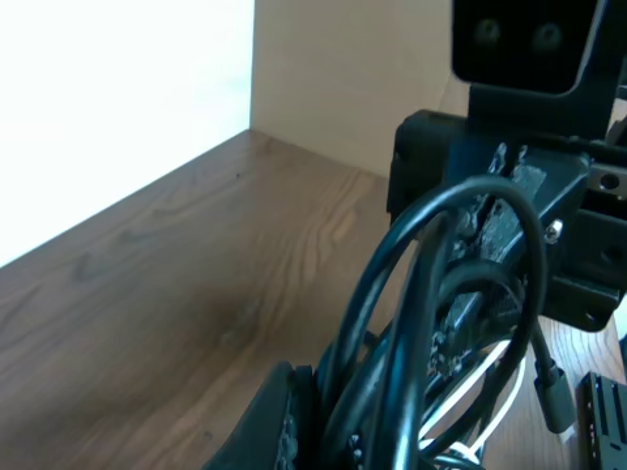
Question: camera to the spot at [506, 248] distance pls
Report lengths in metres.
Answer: It's 0.119 m away.

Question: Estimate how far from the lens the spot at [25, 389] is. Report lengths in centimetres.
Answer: 43.2 cm.

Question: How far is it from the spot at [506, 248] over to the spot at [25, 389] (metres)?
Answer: Best guess: 0.492 m.

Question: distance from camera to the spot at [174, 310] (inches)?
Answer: I'd say 21.4 in.

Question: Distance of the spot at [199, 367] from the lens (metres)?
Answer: 0.484 m or so.

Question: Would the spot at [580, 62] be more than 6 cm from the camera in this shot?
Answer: yes

